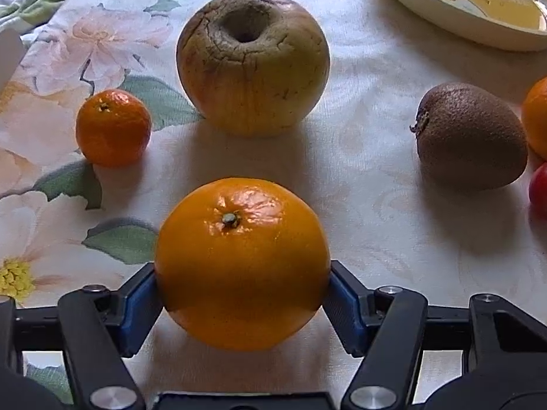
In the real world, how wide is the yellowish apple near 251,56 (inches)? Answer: roughly 2.7in
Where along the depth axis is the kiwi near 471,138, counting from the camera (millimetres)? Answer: I'd estimate 175mm.
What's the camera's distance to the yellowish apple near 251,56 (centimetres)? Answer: About 17.5cm from the camera.
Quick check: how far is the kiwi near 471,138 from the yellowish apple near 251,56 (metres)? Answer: Around 0.102m.
